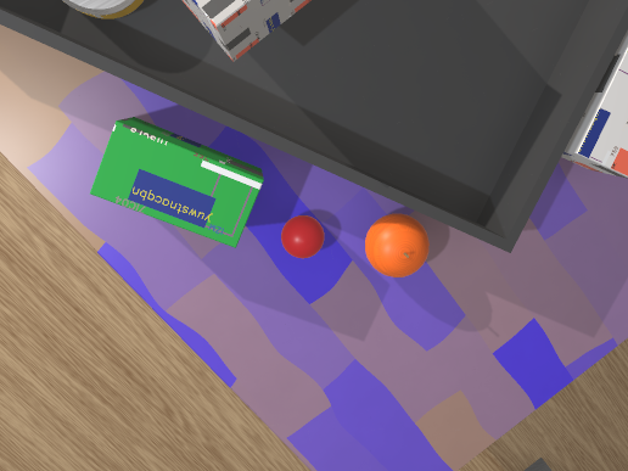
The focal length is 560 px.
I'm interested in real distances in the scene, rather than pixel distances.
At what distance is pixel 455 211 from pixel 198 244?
0.879ft

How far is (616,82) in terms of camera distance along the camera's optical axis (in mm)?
503

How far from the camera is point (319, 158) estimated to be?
1.595 feet

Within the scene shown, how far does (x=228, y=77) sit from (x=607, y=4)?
363 mm

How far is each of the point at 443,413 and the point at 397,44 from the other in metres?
0.411

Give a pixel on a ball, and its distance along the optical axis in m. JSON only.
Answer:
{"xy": [302, 236], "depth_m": 0.535}

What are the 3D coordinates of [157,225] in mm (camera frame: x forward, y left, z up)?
(559, 155, 10)

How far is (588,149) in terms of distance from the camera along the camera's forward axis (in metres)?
0.515

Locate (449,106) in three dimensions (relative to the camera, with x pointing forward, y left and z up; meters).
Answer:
(0.561, -0.136, 0.130)

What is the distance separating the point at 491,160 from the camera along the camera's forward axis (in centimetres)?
58.0

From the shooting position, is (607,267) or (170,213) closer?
(170,213)

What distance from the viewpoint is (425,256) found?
547mm

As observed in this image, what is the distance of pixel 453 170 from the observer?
1.895 ft

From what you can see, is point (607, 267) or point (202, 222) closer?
point (202, 222)

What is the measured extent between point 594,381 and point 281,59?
1498 millimetres

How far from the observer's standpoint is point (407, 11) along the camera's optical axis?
1.750ft

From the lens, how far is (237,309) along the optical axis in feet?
1.937
